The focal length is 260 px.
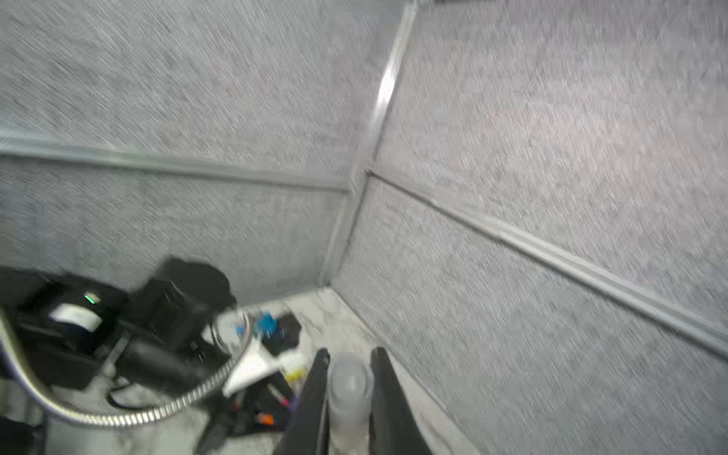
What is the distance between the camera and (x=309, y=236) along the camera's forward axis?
2.985 feet

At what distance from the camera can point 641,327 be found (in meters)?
0.461

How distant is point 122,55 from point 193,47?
0.120 meters

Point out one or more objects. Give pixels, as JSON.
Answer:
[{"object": "clear pen cap", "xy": [349, 394]}]

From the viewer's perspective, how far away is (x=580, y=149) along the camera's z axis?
521 mm

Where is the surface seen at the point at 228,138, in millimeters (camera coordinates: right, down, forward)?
(-308, -188, 621)

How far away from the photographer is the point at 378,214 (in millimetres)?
902

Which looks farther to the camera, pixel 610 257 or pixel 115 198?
pixel 115 198

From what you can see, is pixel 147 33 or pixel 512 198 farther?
pixel 512 198

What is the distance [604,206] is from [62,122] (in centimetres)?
101.0

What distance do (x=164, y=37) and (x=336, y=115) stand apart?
16.84 inches

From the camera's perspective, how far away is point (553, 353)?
1.809ft

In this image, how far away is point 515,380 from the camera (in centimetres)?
60.1

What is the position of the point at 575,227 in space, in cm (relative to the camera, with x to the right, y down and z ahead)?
(45.8, 1.3, 52.6)

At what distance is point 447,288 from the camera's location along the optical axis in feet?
2.377

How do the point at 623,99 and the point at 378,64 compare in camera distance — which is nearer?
the point at 623,99

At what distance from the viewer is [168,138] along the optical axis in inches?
21.63

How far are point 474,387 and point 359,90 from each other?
853 millimetres
